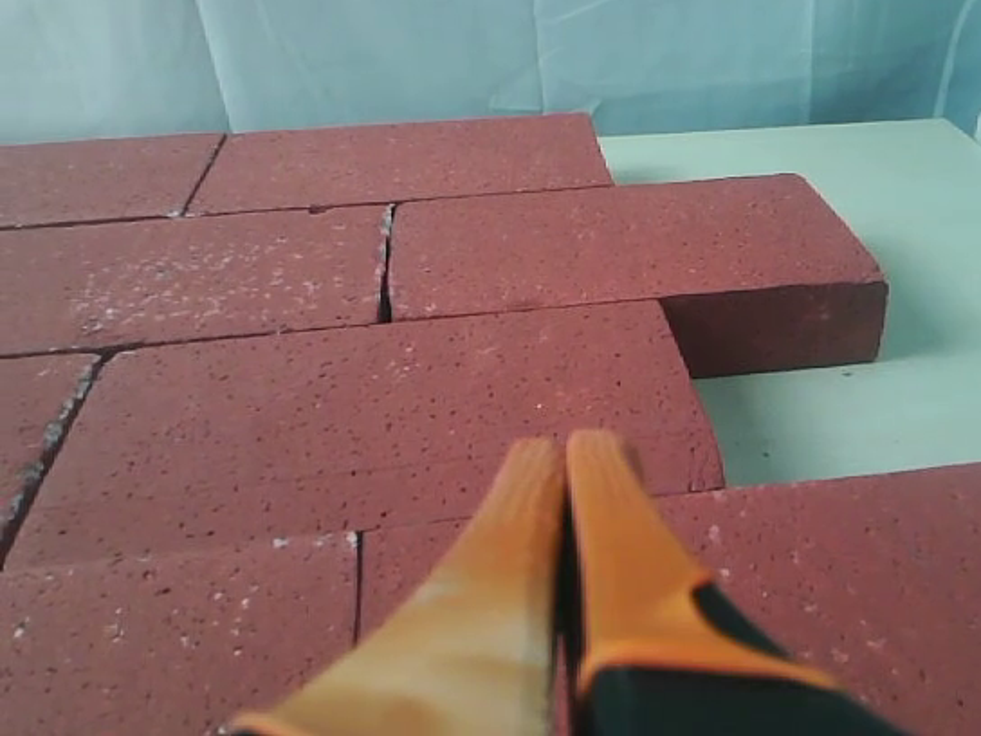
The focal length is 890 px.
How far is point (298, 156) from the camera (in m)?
0.545
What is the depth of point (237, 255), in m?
0.447
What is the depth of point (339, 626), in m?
0.257
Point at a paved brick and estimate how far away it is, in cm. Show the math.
Pixel: (383, 424)
Opposite edges: (58, 460), (695, 392)
Size in the image = √((695 − 58)² + (460 − 392)²) = 641 px
True size ≈ 23.5 cm
Distance from the camera = focal length × true size ÷ size in the image = 890 × 23.5 ÷ 641 = 32.6 cm
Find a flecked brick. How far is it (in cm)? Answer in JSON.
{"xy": [127, 177], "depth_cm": 52.2}
